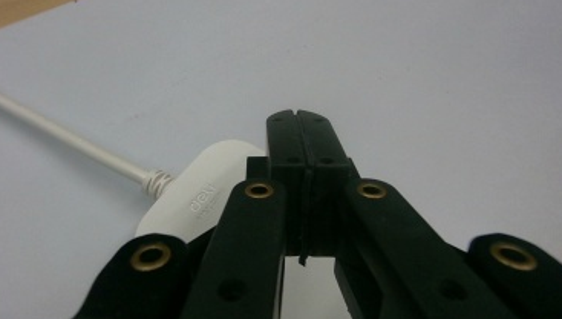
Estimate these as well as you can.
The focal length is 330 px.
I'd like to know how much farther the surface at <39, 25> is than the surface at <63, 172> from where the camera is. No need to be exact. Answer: Approximately 3 inches.
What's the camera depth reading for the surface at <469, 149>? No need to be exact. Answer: Approximately 8 inches.
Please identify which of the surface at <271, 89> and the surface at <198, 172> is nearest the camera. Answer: The surface at <198, 172>.
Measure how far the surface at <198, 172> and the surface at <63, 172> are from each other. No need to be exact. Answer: Approximately 3 inches.
